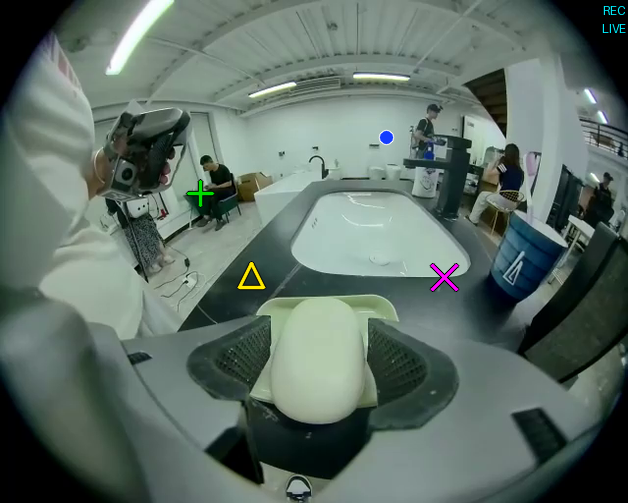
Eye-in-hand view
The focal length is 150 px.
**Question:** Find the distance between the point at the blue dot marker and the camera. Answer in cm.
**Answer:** 345 cm

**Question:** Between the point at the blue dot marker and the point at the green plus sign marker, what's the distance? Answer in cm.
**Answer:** 494 cm

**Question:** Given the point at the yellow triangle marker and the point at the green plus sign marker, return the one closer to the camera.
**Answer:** the point at the yellow triangle marker

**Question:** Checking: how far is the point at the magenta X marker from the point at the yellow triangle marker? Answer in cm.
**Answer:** 25 cm

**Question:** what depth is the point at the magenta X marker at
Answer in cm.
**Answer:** 15 cm

